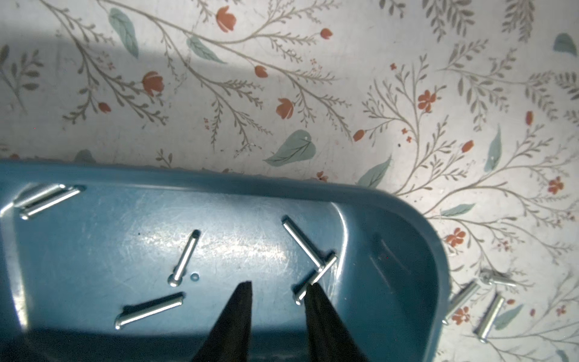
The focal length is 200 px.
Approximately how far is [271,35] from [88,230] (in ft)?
0.52

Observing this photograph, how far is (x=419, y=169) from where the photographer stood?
0.491ft

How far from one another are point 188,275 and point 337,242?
107 millimetres

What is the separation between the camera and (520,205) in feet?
0.55

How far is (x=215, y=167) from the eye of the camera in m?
0.13

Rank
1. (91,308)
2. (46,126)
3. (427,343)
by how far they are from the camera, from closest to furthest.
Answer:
1. (427,343)
2. (46,126)
3. (91,308)

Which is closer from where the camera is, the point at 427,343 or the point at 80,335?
the point at 427,343

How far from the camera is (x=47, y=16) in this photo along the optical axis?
0.10 m

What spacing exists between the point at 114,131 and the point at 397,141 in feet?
0.60

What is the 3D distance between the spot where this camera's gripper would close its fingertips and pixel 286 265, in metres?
0.06

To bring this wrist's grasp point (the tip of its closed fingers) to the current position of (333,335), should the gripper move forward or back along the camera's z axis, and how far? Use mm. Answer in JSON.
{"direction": "back", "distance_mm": 30}

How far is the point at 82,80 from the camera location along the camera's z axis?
0.11 meters

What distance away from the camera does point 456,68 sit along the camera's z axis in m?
0.14

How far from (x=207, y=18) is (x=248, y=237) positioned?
0.13 m

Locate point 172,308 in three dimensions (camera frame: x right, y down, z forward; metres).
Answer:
(-0.077, 0.087, 0.145)

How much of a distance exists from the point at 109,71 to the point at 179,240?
0.333 ft

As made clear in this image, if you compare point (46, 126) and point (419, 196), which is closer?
point (46, 126)

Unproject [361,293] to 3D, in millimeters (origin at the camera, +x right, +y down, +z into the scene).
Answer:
(57, 76, 143)

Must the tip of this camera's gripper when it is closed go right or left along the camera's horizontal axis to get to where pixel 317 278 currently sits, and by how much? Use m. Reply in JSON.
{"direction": "right", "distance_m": 0.027}

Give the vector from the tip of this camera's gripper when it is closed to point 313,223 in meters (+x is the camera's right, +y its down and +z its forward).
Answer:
(0.022, -0.020, 0.048)

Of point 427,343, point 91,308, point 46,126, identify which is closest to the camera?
point 427,343

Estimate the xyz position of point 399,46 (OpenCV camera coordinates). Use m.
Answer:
(0.077, -0.079, 0.131)

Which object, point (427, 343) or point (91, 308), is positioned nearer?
point (427, 343)

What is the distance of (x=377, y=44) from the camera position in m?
0.13

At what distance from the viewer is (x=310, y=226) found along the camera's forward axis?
0.471 ft

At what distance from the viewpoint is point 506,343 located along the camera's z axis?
19.8 cm

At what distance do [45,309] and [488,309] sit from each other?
1.143 ft
